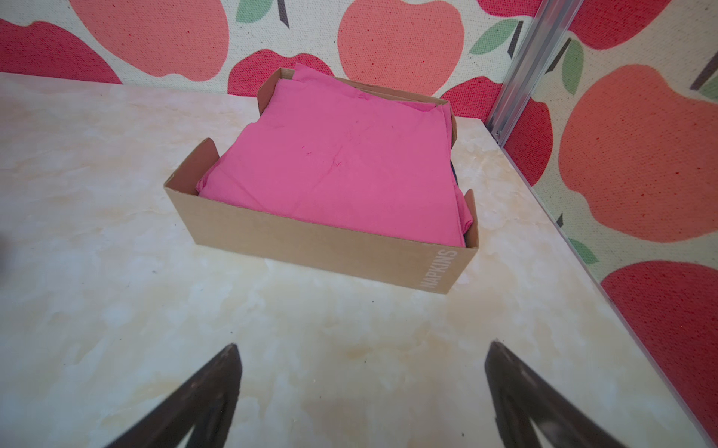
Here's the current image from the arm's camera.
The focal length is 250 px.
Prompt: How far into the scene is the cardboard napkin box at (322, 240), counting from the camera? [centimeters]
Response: 16.4 cm

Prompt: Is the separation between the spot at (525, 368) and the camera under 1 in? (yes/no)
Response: No

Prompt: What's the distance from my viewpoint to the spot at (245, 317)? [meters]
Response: 0.169 m

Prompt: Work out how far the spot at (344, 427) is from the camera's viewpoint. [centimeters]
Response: 13.8 cm

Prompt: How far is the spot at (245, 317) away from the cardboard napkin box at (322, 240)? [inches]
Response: 2.9 in

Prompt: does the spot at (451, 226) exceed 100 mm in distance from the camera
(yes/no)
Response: Yes

